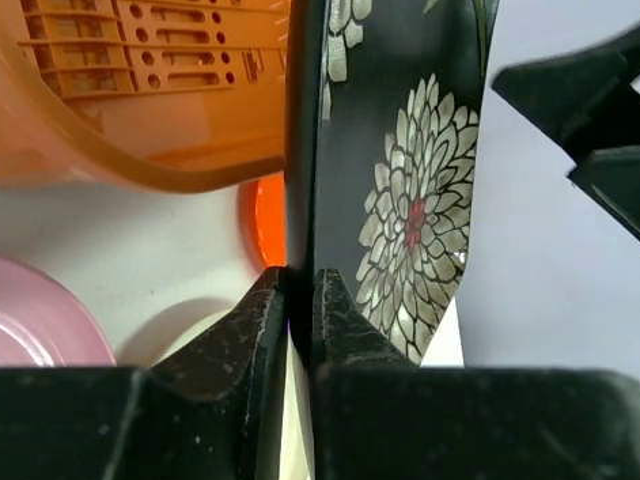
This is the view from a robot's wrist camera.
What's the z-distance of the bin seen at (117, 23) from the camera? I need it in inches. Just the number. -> 14
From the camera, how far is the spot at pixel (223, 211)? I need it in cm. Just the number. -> 43
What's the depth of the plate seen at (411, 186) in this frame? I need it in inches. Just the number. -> 9
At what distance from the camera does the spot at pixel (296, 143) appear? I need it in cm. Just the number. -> 12
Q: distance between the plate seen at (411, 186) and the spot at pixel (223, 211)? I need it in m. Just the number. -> 0.24
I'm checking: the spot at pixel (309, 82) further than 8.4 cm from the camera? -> Yes
